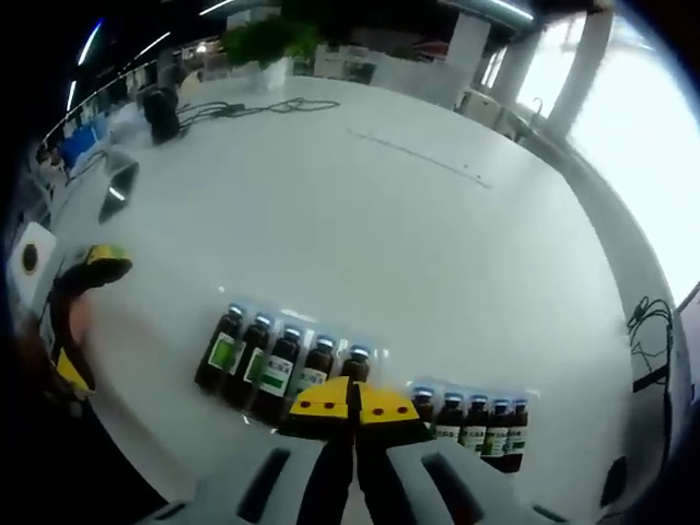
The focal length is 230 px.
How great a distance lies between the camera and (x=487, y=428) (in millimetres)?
131

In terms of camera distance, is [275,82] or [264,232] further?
[275,82]

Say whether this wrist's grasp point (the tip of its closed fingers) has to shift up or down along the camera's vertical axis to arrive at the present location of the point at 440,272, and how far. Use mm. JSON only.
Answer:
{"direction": "up", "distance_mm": 54}

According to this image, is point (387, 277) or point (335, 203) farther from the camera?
point (335, 203)

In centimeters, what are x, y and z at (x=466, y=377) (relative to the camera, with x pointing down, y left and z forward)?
(9.1, -8.9, 17.0)

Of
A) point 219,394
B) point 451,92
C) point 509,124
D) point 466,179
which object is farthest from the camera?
point 509,124

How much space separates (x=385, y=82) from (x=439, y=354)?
1.339 m

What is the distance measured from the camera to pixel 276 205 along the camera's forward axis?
0.823ft

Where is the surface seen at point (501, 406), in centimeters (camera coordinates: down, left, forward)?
(11.1, -11.4, 14.2)

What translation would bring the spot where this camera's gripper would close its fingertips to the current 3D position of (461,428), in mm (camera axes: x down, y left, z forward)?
(60, -62, 4)

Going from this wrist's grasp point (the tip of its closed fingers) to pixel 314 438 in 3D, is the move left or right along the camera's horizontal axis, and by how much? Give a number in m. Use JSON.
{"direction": "left", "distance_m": 0.027}

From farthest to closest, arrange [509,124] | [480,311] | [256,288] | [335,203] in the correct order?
[509,124] > [335,203] > [480,311] > [256,288]

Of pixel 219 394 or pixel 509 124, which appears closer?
pixel 219 394

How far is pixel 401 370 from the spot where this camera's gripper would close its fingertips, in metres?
0.050

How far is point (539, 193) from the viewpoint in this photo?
44.8 cm

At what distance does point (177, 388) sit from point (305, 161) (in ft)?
1.078

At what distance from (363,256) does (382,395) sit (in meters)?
0.153

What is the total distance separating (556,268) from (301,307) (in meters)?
0.380

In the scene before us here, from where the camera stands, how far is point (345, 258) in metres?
0.221

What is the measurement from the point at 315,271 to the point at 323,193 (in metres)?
0.119

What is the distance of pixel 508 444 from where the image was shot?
0.122 m

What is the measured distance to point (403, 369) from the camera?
0.168m

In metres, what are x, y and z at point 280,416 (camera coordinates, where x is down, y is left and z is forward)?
(0.090, 0.051, 0.118)

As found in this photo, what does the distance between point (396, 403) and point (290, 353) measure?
8.6 cm

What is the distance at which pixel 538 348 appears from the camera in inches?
7.65

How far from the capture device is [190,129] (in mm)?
375

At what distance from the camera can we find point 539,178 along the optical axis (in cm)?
52.5
